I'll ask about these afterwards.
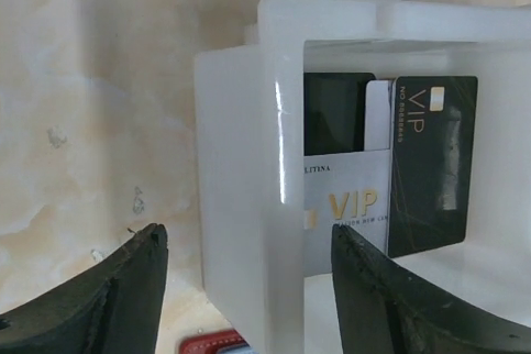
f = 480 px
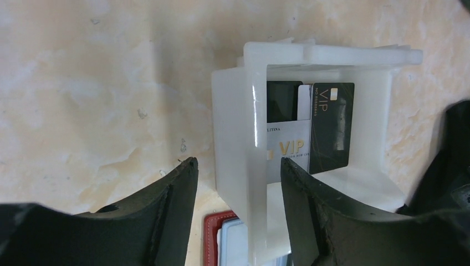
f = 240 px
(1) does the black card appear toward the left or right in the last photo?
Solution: right
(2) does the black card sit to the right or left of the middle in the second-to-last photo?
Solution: right
